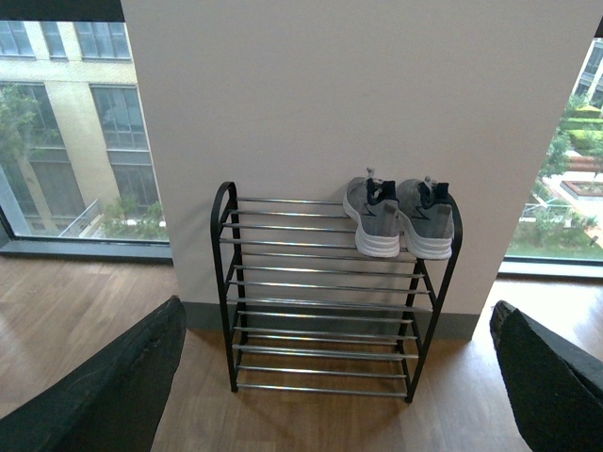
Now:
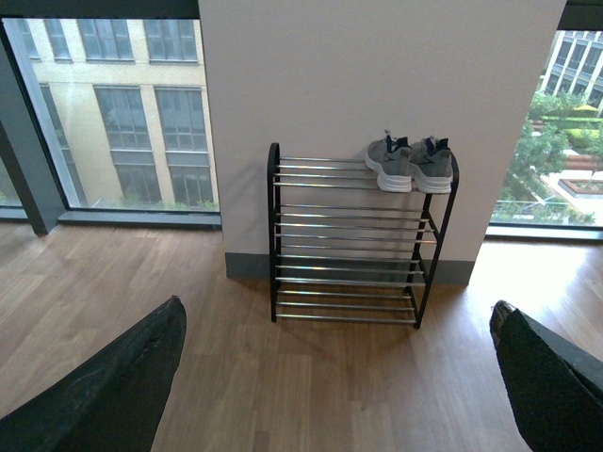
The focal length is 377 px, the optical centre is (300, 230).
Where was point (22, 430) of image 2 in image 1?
on the gripper
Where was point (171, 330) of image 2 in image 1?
on the gripper
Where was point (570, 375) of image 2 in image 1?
on the gripper
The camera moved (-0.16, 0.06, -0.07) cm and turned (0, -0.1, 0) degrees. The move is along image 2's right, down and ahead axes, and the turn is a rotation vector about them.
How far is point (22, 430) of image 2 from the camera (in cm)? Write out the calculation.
Same point in image 1: it moves with the camera, so can't triangulate
Depth by eye ≈ 5.8 cm
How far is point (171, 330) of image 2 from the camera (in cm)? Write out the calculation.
Same point in image 1: it moves with the camera, so can't triangulate
Depth by eye ≈ 9.1 cm
